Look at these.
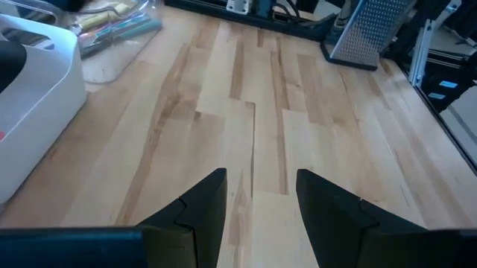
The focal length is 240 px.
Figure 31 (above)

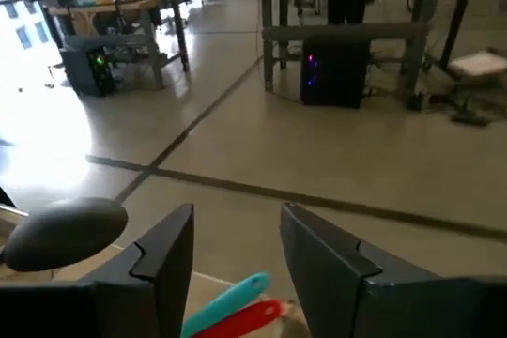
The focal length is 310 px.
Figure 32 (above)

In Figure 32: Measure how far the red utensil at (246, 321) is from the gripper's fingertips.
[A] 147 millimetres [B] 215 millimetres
A

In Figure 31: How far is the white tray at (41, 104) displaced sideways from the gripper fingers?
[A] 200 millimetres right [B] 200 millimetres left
B

